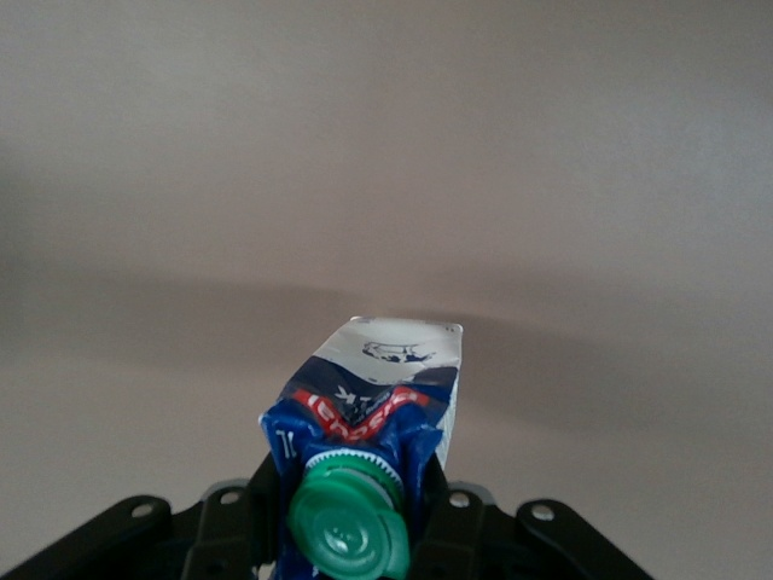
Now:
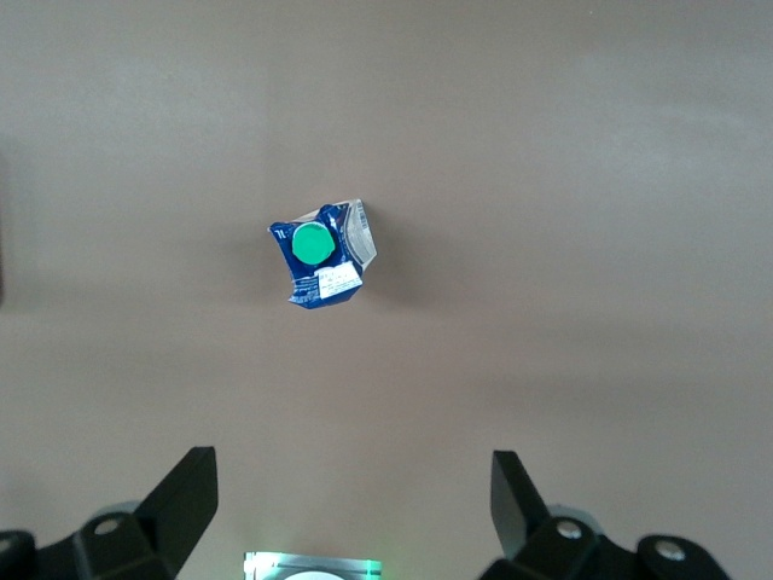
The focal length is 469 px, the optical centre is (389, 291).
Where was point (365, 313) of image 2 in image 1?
hidden
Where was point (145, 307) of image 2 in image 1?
[165, 373]
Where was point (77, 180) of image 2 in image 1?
[87, 206]
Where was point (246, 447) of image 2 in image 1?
hidden
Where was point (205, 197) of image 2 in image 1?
[260, 246]
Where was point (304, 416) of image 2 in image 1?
hidden
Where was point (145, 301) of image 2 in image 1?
[166, 366]
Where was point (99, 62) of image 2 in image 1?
[131, 50]
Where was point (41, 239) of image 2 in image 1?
[32, 277]
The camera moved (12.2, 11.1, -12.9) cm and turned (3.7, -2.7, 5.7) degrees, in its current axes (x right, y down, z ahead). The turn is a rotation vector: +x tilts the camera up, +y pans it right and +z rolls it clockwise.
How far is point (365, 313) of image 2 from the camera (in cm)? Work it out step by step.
Match in image 1: hidden, so can't triangulate
Depth by eye ≈ 58.9 cm
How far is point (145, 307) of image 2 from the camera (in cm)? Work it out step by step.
Match in image 1: (165, 373)
Lens distortion: small
With the camera's turn undone = (165, 373) rotated by (-3.7, 2.7, -5.7) degrees = (199, 423)
Disparity in y = 423 - 307 = 116 px
Pixels from centre = 423 - 291 = 132 px
Depth = (focal length * move down - pixels from centre * move ahead) / disparity = (469 * 11.1 - 132 * (-12.9)) / 116 = (5205.9 - (-1702.8)) / 116 = 6908.7 / 116 = 59.6 cm
